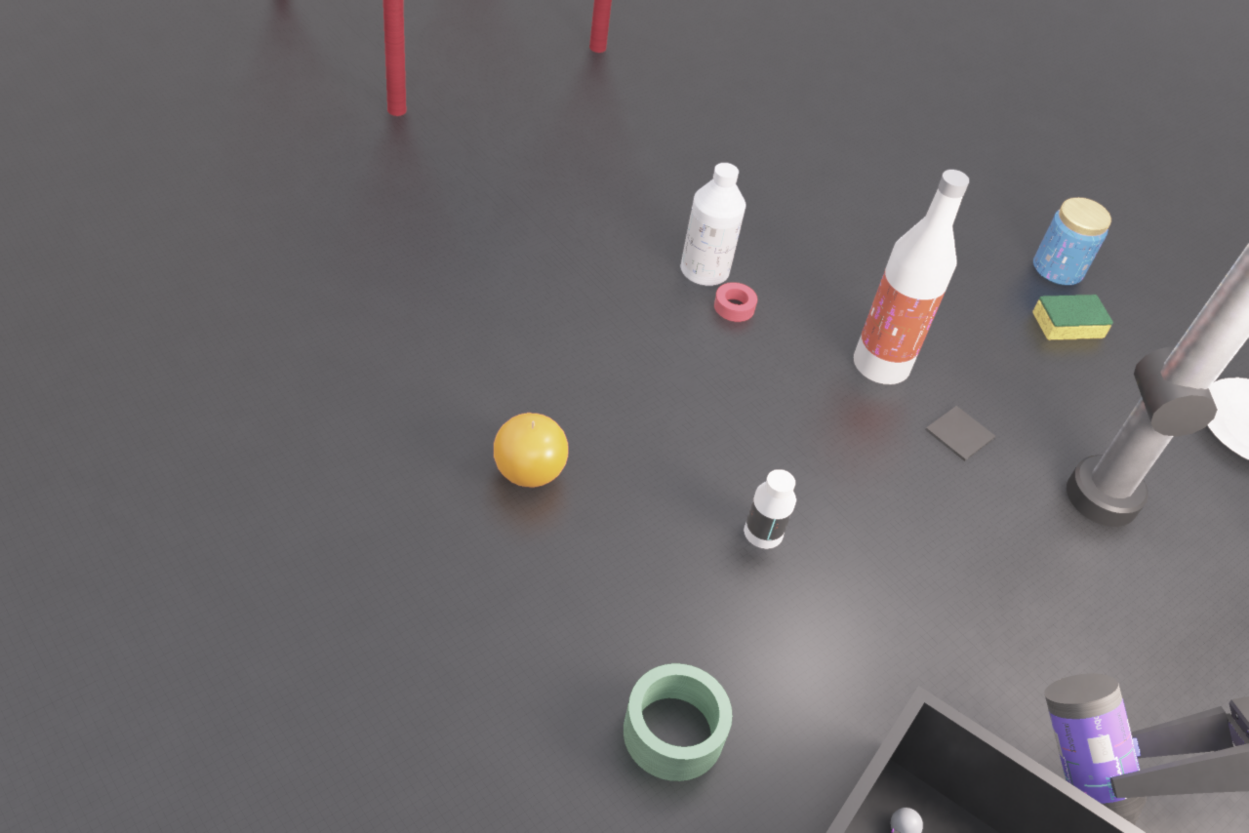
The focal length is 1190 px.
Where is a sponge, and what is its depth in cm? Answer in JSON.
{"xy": [1072, 317], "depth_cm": 161.4}
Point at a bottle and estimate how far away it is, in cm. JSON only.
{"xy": [771, 510], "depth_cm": 128.8}
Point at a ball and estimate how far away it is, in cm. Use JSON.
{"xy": [906, 820], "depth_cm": 111.0}
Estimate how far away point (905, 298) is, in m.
1.43
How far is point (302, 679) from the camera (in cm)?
116.9
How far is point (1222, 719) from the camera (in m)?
1.12
